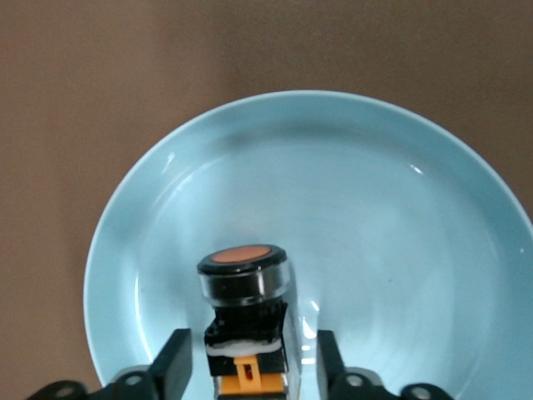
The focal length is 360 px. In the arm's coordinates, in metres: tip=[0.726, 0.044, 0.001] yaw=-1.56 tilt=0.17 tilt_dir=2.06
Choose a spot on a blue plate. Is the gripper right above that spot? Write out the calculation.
Blue plate: at (419, 230)
Going straight down, the gripper lands at: (252, 359)
Error right in the picture ≈ 0.071 m
Error up in the picture ≈ 0.061 m
Picture right, in the arm's axes = (cos(yaw), sin(yaw)) = (cos(-1.56), sin(-1.56)) = (0.011, -1.000)
Picture up, in the arm's axes = (-sin(yaw), cos(yaw)) = (1.000, 0.011)
Move = error right * picture right + error up * picture up = 0.071 * (0.011, -1.000) + 0.061 * (1.000, 0.011) = (0.062, -0.070) m
Goal = tip + move = (0.726, 0.044) + (0.062, -0.070) = (0.788, -0.026) m
Distance to move = sqrt(0.062^2 + (-0.070)^2) = 0.094 m
Lined up (within 0.02 m)? 0.094 >= 0.02, so no
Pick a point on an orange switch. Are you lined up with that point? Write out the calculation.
Orange switch: at (245, 345)
Going straight down, the gripper lands at: (252, 359)
Error right in the picture ≈ 0.006 m
Error up in the picture ≈ 0.026 m
Picture right, in the arm's axes = (cos(yaw), sin(yaw)) = (cos(-1.56), sin(-1.56)) = (0.011, -1.000)
Picture up, in the arm's axes = (-sin(yaw), cos(yaw)) = (1.000, 0.011)
Move = error right * picture right + error up * picture up = 0.006 * (0.011, -1.000) + 0.026 * (1.000, 0.011) = (0.026, -0.006) m
Goal = tip + move = (0.726, 0.044) + (0.026, -0.006) = (0.752, 0.038) m
Distance to move = sqrt(0.026^2 + (-0.006)^2) = 0.027 m
Lined up (within 0.02 m)? 0.027 >= 0.02, so no
